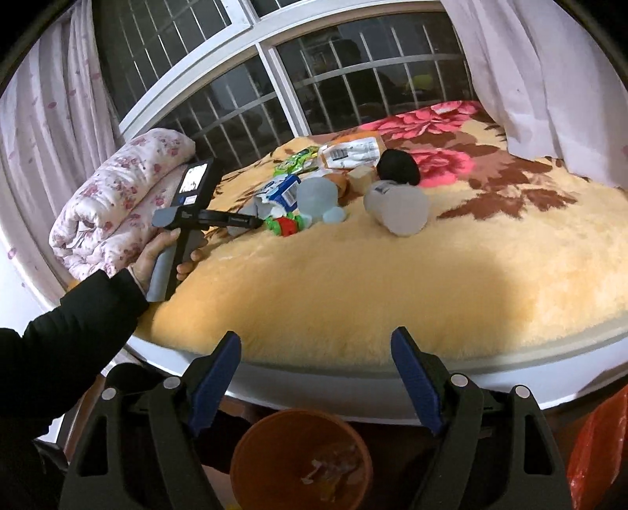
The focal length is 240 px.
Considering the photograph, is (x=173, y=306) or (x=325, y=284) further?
(x=173, y=306)

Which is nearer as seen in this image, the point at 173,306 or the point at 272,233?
the point at 173,306

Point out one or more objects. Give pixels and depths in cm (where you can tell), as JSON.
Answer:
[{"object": "barred window", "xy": [314, 90]}, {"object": "orange bin", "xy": [302, 459], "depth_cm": 44.2}, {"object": "rolled floral quilt", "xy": [117, 204], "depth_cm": 48.8}, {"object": "grey bottle", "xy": [397, 207], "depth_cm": 19.9}]

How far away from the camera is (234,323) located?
0.717 feet

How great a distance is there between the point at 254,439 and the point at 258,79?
1075 millimetres

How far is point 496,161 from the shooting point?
307 mm

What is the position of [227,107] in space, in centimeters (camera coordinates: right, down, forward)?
(-36.5, -67.2, 76.8)

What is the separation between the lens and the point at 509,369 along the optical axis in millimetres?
160

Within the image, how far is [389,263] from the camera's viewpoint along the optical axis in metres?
0.190

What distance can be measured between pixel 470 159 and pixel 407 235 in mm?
285

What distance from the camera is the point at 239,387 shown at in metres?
0.485

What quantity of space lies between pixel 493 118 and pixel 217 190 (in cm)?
79.2

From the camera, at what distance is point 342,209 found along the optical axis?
32.4 cm

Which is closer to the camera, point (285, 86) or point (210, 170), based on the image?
point (210, 170)

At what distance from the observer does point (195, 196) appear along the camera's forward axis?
0.279 metres

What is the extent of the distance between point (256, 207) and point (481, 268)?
34.0 cm

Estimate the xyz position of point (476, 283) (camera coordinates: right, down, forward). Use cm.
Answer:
(11.3, 0.8, 14.5)

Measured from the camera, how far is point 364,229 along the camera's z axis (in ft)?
0.846
